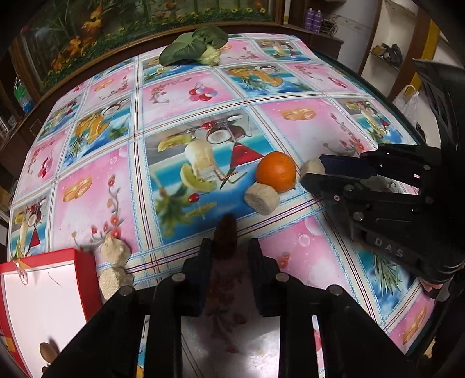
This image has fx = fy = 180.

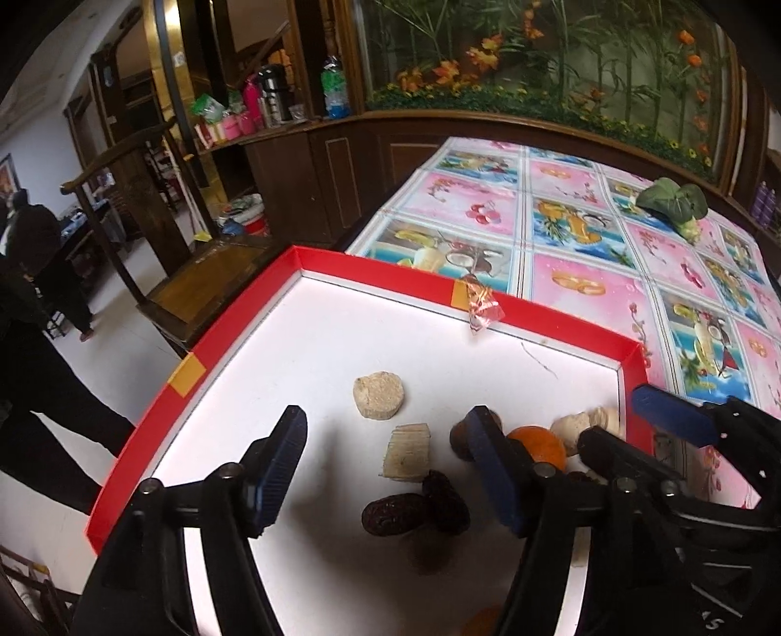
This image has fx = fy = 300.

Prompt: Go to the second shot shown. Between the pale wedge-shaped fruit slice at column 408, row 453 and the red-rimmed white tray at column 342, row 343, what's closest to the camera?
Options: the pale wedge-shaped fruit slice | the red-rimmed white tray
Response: the pale wedge-shaped fruit slice

